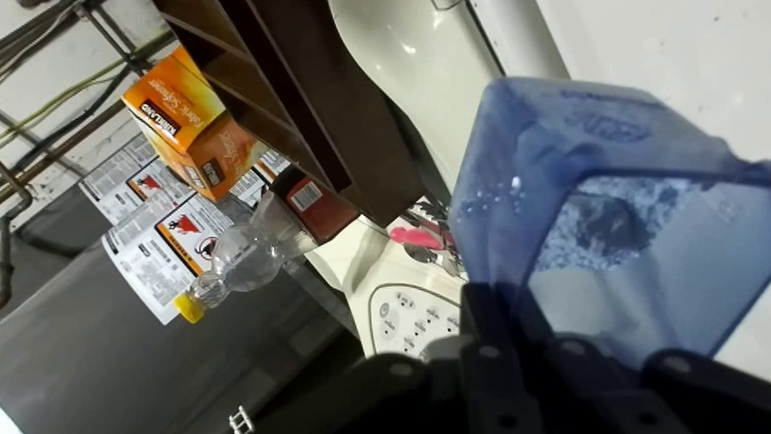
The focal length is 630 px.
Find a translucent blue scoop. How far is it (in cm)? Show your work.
Pixel: (674, 238)
Endpoints: (471, 139), (755, 299)
Apparent size = sqrt((755 - 471)^2 + (299 - 139)^2) = 326 px
Physical size ≈ 8.0 cm
Depth = focal length * physical size / apparent size = 630 * 8.0 / 326 = 15.5 cm
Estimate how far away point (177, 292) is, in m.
1.115
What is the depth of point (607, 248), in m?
0.174
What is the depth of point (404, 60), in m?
0.375
